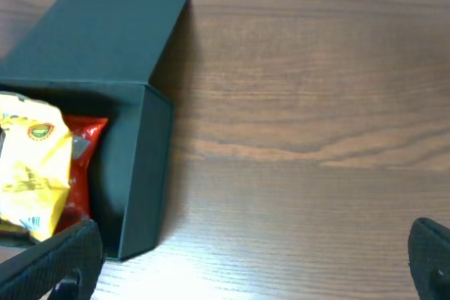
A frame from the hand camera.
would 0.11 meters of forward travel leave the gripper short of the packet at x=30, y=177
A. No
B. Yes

B

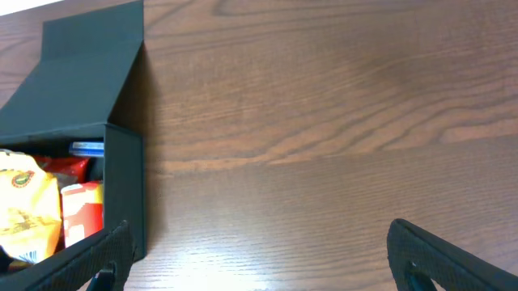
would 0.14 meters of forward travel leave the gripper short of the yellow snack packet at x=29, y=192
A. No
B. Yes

B

